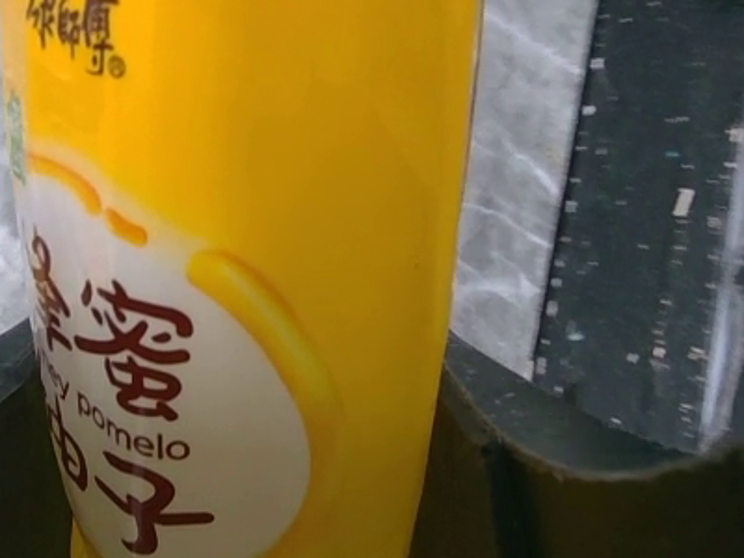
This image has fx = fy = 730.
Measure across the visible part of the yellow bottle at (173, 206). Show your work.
Real size ≈ 4.5 cm
Opposite edges: (19, 206), (458, 206)
Size in pixels = 458 - 19 = 439 px
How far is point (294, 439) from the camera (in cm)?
7.4
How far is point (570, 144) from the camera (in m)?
0.29
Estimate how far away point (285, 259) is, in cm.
6.5
